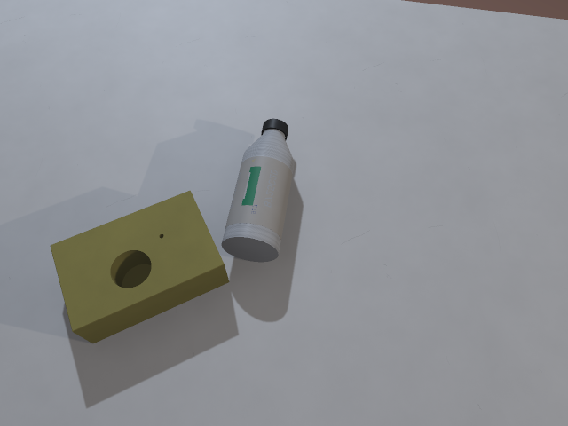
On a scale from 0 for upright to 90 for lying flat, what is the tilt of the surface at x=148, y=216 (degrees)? 90°
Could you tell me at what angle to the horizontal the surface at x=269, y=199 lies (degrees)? 25°
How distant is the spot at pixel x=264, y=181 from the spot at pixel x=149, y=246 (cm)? 12.7 cm
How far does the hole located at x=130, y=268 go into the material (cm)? 3.5 cm
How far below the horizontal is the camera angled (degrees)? 61°
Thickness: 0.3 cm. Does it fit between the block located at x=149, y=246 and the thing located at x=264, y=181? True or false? true
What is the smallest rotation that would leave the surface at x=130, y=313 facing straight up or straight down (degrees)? 90°
